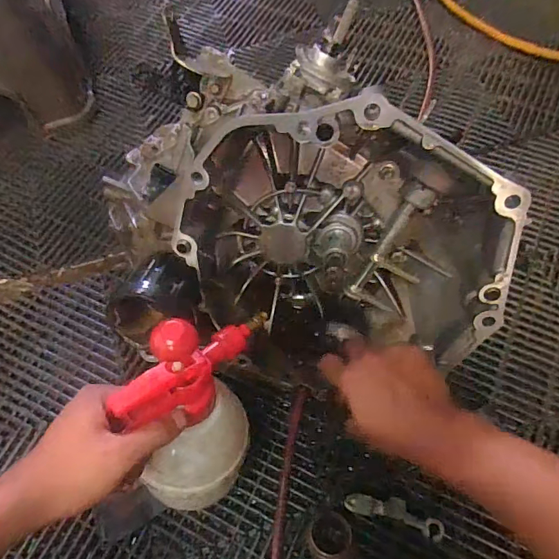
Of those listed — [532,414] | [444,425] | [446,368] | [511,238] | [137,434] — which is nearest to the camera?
[137,434]

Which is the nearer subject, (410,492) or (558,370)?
(410,492)

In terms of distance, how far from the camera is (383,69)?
2.756 feet

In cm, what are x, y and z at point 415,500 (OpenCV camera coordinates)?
(15.4, 25.2, 50.0)

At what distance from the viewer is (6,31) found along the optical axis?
0.634 meters

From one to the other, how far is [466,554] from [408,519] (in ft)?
0.226

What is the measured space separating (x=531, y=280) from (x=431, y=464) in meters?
0.405

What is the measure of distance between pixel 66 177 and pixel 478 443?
0.704 metres

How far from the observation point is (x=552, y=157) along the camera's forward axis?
0.721 meters

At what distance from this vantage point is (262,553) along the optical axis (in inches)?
19.10

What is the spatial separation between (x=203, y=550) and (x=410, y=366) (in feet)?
1.088

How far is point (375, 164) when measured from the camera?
467 millimetres

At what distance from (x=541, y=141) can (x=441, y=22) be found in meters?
0.335

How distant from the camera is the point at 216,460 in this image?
0.378 meters

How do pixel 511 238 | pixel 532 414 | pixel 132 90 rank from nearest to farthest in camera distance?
pixel 511 238, pixel 532 414, pixel 132 90

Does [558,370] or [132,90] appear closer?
[558,370]

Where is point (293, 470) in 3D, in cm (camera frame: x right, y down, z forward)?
(1.7, 22.7, 52.0)

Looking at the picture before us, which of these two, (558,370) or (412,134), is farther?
(558,370)

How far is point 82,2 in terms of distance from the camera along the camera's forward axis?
0.989 m

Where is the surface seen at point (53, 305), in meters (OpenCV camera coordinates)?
(-0.329, 0.038, 0.638)

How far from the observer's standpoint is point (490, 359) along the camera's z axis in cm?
58.5

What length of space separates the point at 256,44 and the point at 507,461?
84.5cm

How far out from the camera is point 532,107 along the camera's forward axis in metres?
0.766
